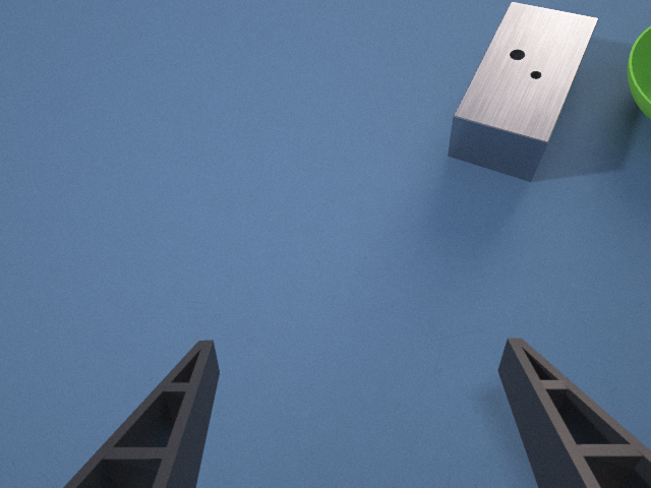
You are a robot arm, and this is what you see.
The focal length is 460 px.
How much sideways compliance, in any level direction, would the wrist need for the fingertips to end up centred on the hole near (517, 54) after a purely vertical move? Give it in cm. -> 18 centimeters.
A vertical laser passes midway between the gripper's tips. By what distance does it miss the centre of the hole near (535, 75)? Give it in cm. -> 17 centimeters.
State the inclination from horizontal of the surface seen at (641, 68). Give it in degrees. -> 50 degrees.
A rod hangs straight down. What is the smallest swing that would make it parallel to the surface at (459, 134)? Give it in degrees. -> 0 degrees.
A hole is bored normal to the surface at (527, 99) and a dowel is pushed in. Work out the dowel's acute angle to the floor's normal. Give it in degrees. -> 0 degrees.
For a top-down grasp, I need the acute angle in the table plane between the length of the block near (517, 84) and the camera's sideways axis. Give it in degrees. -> 62 degrees.
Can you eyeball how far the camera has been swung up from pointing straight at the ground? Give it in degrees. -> 27 degrees.
